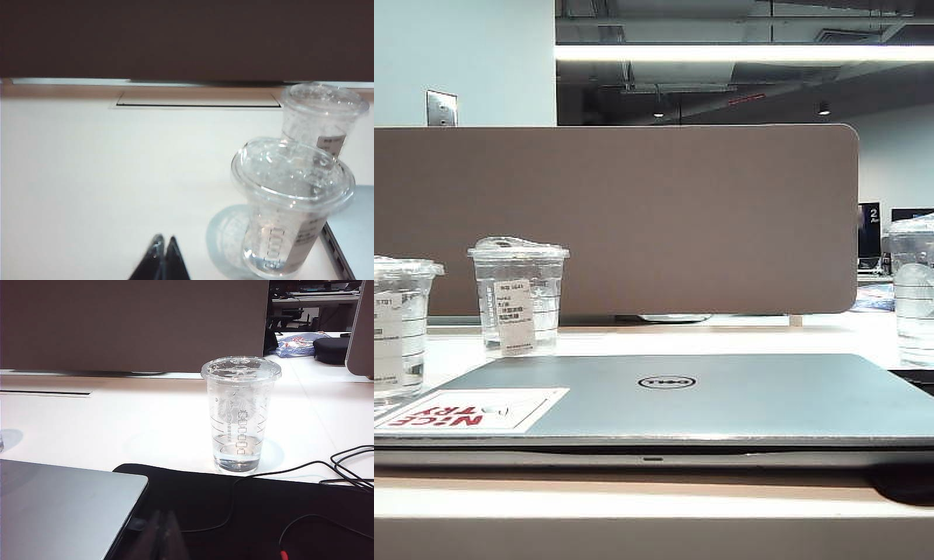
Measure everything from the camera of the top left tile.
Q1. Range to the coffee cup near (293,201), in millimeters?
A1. 185 millimeters.

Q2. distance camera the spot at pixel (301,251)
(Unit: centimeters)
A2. 21.9 centimeters.

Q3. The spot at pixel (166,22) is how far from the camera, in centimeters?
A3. 62.2 centimeters.

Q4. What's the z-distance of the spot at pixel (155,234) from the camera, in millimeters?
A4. 290 millimeters.

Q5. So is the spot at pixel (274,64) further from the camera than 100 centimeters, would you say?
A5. No.

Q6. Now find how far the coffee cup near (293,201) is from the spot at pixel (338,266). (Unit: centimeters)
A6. 12.0 centimeters.

